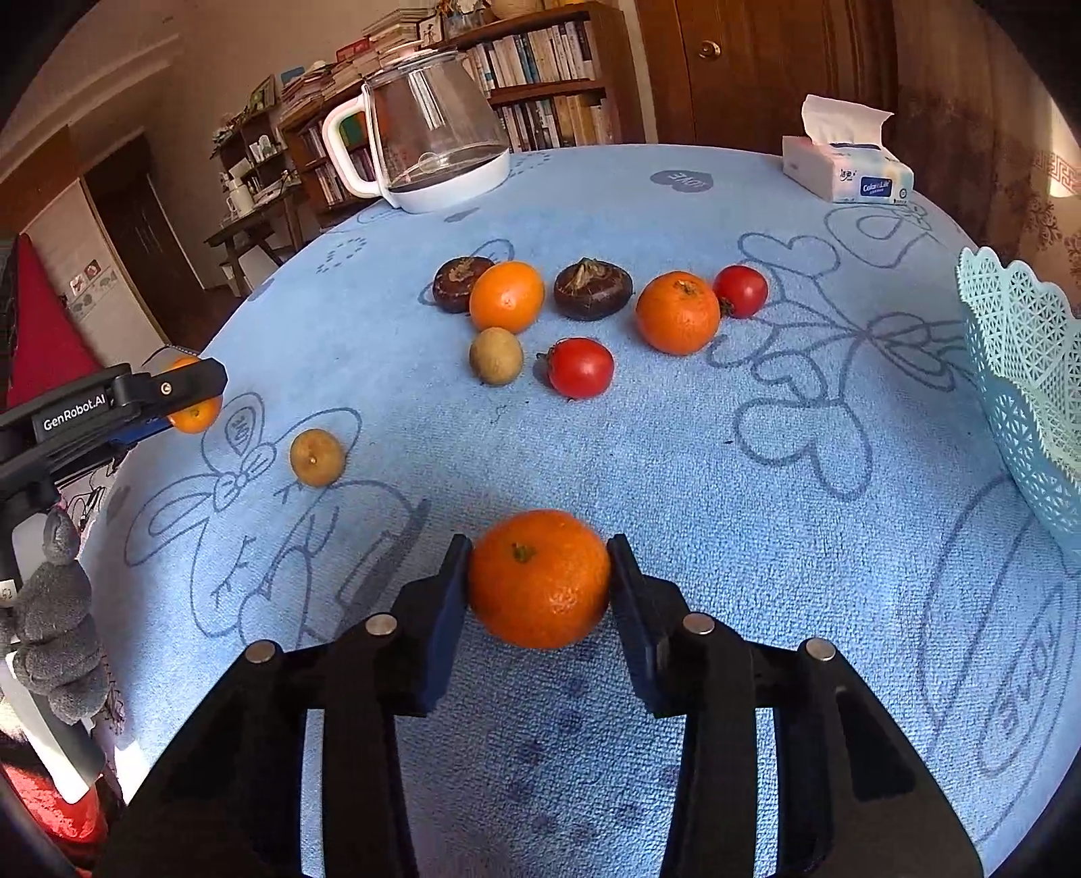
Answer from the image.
Viewed from the camera, which direction does the small brown fruit at (317,458) move if it trades places with the mandarin at (538,577): left or right?
a) right
b) left
-> a)
Which direction, right or left in the image, do you nudge the mandarin at (538,577) to move it nearer the small brown fruit at (317,458)?
a) left
b) right
-> a)
If a function returns true when its first argument is farther from the camera, does `check(the small brown fruit at (317,458), the mandarin at (538,577))` return true?
a) no
b) yes
-> b)
